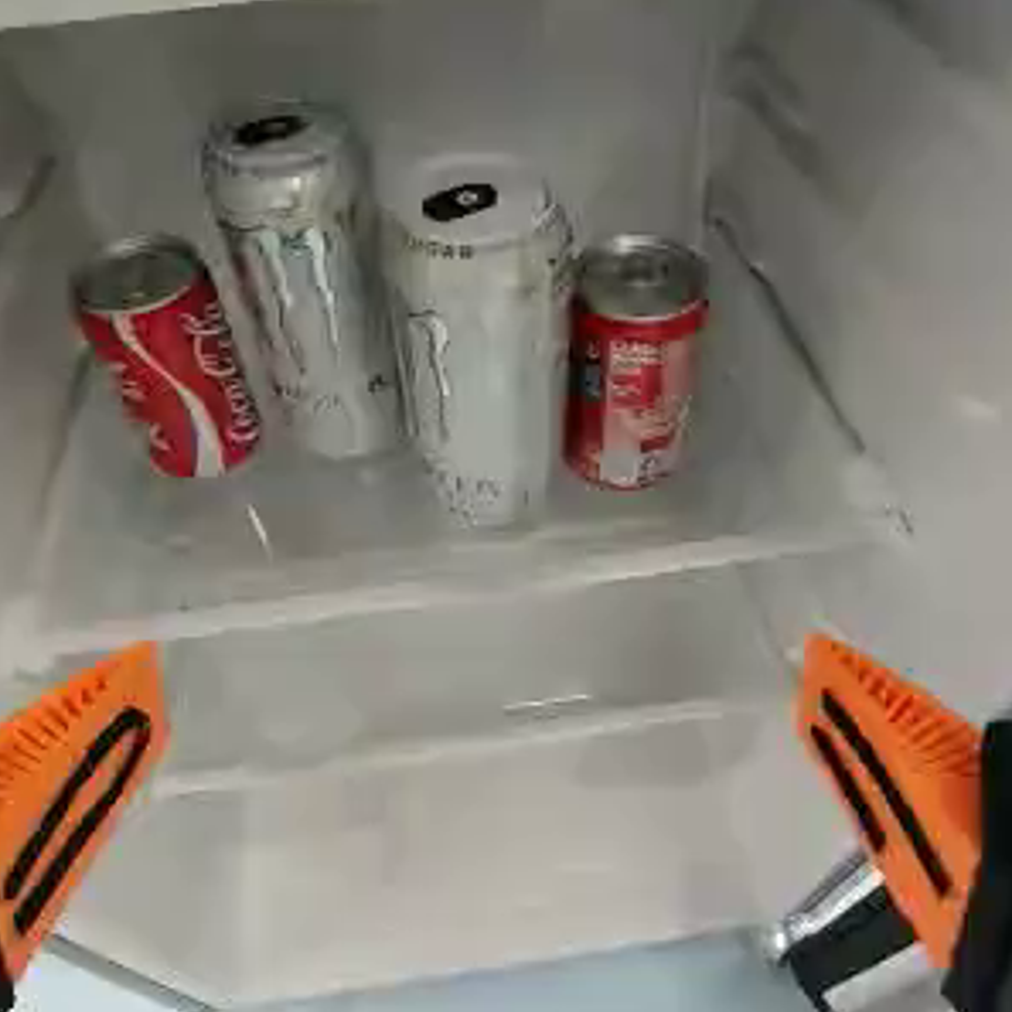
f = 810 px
### Let me know the length of the short red can at pixel (165, 356). Roughly is fine.
110 mm

### Does the short red can at pixel (165, 356) fit in 70 mm of space side to side?
yes

### What's the distance from my viewpoint to the short red can at pixel (165, 356)? Roughly is fine.
340 mm

### The short red can at pixel (165, 356) from the white fridge at pixel (379, 945), distance? Roughly is fine.
474 mm

